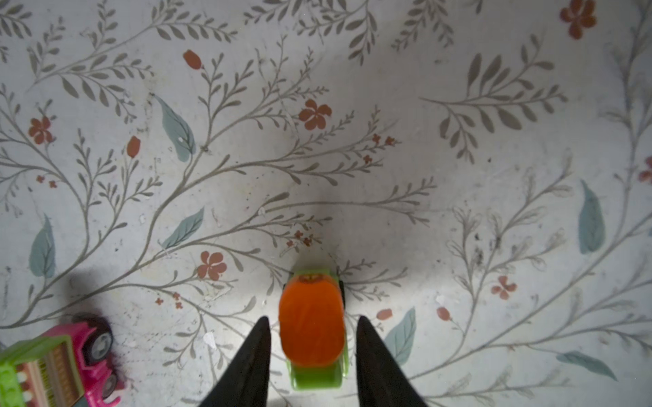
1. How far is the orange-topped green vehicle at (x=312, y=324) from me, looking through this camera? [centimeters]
The camera is 8.4 cm from the orange-topped green vehicle at (x=312, y=324).
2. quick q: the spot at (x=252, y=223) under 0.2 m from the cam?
Yep
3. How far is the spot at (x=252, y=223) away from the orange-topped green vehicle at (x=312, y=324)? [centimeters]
Close to 5.6 cm.
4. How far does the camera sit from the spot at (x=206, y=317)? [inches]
Maybe 4.9 in.
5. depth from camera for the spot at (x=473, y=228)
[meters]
Roughly 0.115 m.
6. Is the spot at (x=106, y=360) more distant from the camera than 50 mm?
Yep
